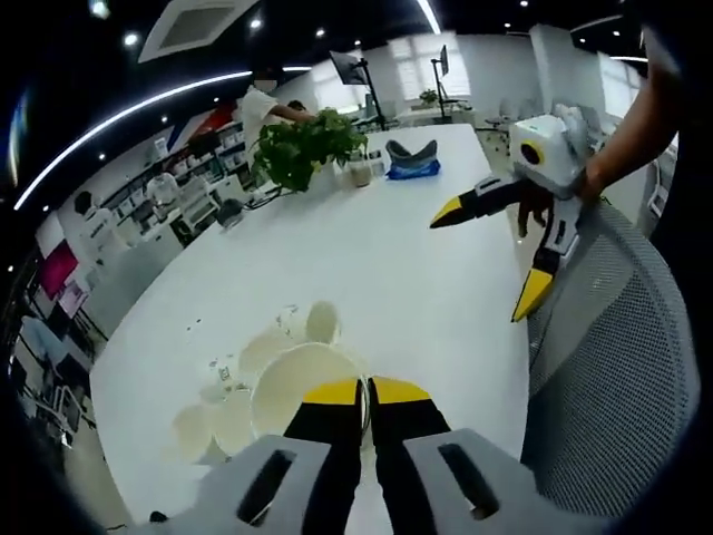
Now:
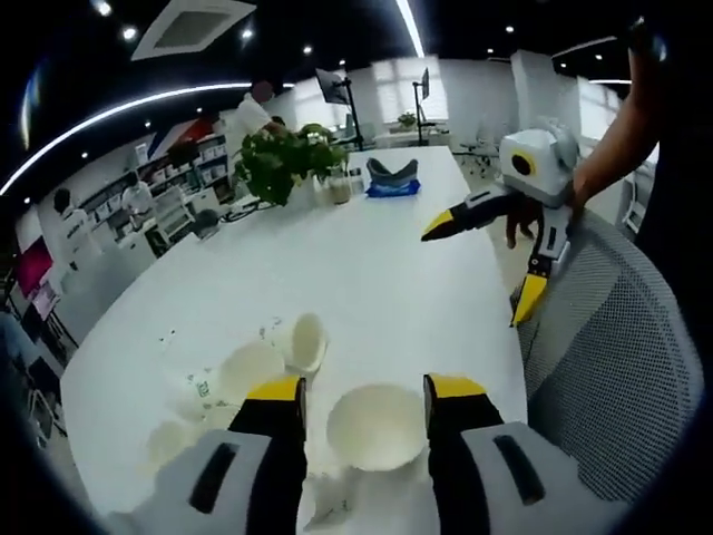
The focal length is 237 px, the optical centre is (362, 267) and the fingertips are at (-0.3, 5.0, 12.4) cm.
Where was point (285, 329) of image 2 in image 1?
[301, 316]
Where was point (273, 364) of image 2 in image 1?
[288, 351]
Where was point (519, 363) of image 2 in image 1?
[525, 357]
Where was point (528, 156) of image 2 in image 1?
[537, 146]
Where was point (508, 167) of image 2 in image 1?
[518, 156]
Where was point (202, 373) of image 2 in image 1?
[224, 359]
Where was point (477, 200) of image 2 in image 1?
[487, 187]
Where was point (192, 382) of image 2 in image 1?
[214, 368]
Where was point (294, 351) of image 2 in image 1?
[308, 338]
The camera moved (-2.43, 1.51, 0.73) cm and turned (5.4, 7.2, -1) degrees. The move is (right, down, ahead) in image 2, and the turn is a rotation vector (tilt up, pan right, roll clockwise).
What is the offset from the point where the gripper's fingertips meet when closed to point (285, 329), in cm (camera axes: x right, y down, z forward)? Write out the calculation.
Same point in image 1: (301, 316)
Lens distortion: small
Without the rotation = (301, 316) rotated by (-5.4, -7.2, 1) degrees = (265, 341)
Shift in x = 265 - 285 = -20 px
Pixels from centre = 265 - 362 = -97 px
Depth = (focal length * move right - pixels from centre * move ahead) / shift = (237 * (-2.43) - (-97) * 0.73) / (-20) = (-575.91 - (-70.81)) / (-20) = -505.1 / (-20) = 25.3 cm
Right of the camera: about -8.7 cm
Down from the camera: about 7.0 cm
Offset = (right, down, depth) - fingertips = (-8.7, 7.0, 25.3) - (-0.3, 5.0, 12.4) = (-8.4, 2.0, 12.9) cm
Between the fingers? no
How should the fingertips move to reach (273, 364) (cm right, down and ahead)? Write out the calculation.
Same point in image 1: (288, 351)
Lens distortion: too large to triangulate
Estimated depth: about 20.0 cm
Right of the camera: about -8.4 cm
Down from the camera: about 9.2 cm
Offset = (right, down, depth) - fingertips = (-8.4, 9.2, 20.0) - (-0.3, 5.0, 12.4) = (-8.1, 4.2, 7.6) cm
Between the fingers? no
